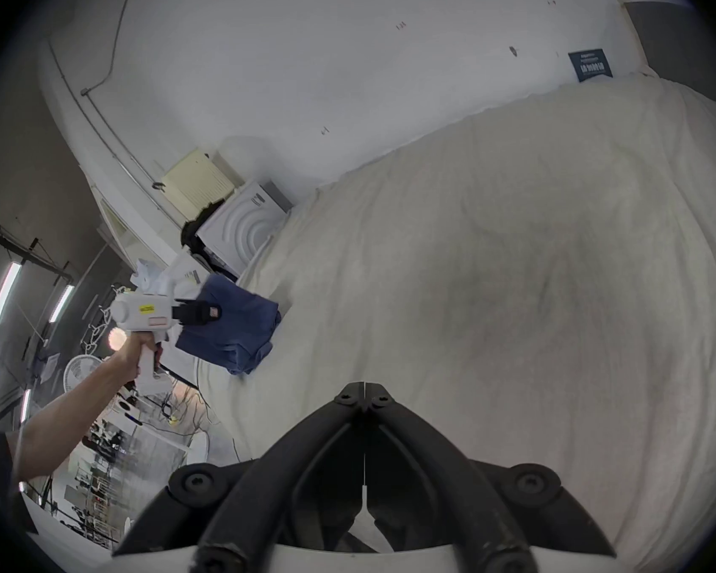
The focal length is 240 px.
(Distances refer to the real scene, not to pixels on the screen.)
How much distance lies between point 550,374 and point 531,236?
0.571 ft

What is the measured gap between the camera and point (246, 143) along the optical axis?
4.423ft

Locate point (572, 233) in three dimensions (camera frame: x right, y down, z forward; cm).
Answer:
(25.3, -6.1, 20.5)

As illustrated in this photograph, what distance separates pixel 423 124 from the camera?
2.938 feet

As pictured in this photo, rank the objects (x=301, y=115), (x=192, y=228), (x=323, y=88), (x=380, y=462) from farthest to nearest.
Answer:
(x=192, y=228) → (x=301, y=115) → (x=323, y=88) → (x=380, y=462)

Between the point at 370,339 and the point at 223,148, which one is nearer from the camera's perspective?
the point at 370,339

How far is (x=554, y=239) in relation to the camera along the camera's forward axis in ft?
0.727

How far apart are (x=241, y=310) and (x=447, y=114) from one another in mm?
1065

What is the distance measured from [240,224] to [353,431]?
4.922 feet

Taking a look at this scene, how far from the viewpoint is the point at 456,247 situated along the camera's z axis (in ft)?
1.066

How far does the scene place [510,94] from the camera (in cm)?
61.8

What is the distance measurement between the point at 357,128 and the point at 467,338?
117.0 centimetres

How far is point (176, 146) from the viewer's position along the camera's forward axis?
1.559 meters

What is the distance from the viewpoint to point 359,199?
727mm

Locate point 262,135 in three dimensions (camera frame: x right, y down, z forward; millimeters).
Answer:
(-612, -950, 1259)

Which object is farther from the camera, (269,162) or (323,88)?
(269,162)

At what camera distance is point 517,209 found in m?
0.286

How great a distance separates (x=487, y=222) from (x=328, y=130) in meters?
1.131

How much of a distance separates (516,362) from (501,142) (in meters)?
0.506

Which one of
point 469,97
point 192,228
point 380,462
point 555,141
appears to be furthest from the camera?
point 192,228

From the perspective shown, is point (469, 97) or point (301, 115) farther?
point (301, 115)

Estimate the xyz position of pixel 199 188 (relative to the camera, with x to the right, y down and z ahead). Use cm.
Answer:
(-109.5, -66.8, 134.3)

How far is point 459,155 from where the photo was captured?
51.5cm
